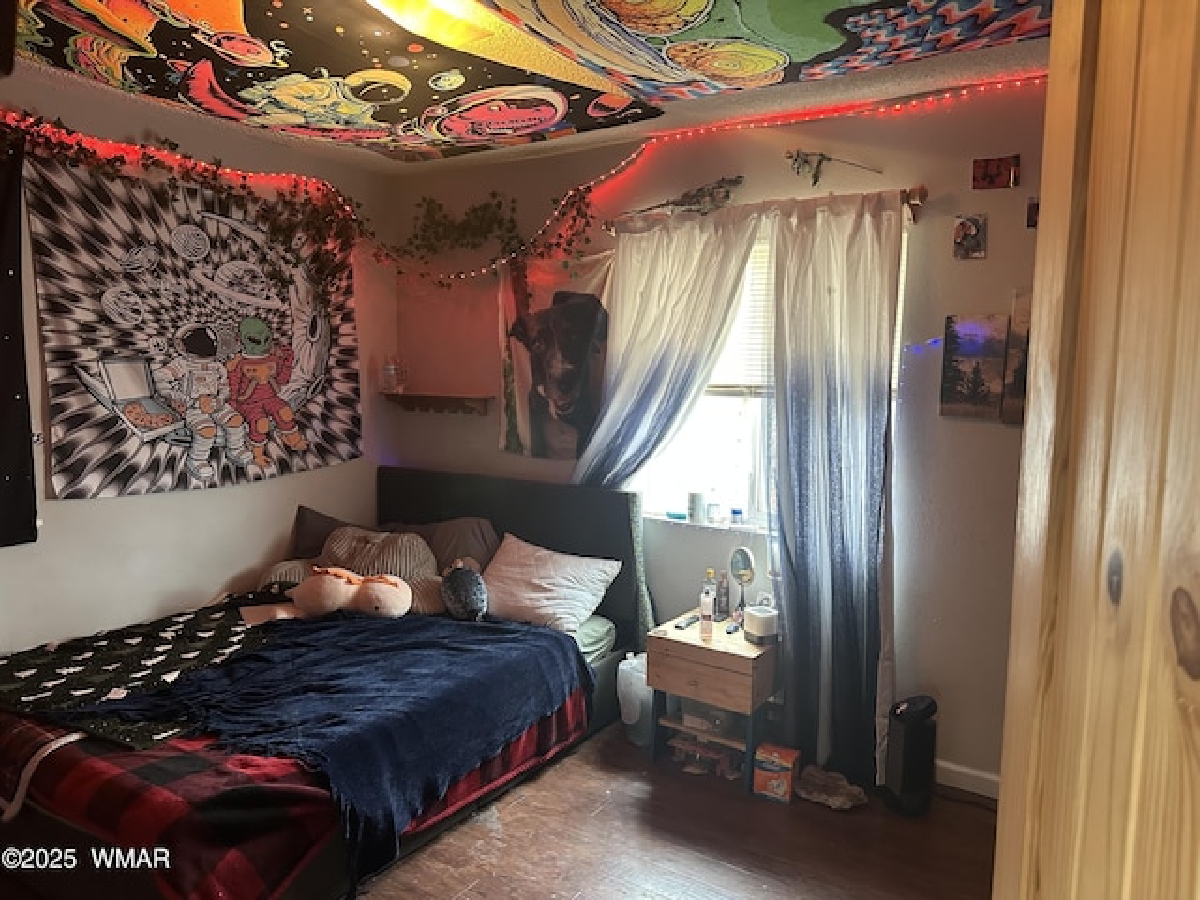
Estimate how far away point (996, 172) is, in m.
2.832
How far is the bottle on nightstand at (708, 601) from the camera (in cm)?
328.5
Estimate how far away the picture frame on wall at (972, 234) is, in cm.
289.1
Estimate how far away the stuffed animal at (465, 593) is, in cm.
352.1
